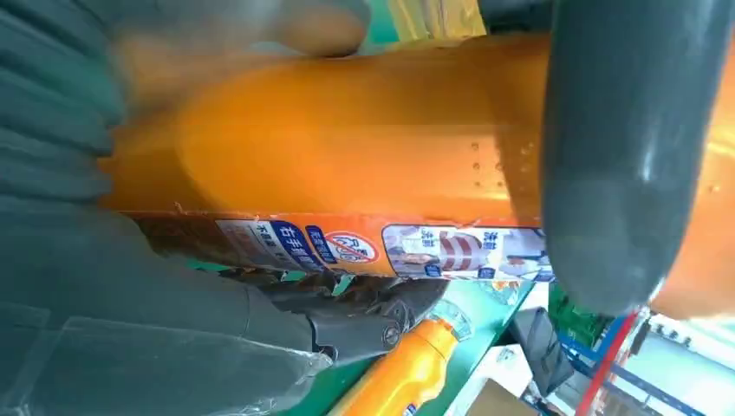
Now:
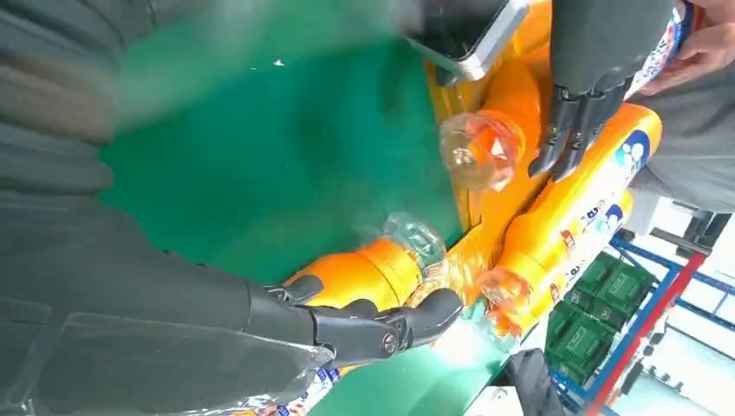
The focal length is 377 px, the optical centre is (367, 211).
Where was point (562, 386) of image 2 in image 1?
[573, 351]
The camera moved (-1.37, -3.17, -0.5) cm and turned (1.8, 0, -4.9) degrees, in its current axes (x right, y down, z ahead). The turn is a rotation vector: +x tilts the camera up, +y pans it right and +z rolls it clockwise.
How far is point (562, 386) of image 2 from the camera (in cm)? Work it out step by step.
Match in image 1: (573, 351)
Lens distortion: small
Corrected for the turn = (573, 351) rotated by (-1.8, 0, 4.9) degrees = (562, 382)
Disparity in y = 382 - 386 = -4 px, too small to triangulate
Depth by eye ≈ 219.8 cm
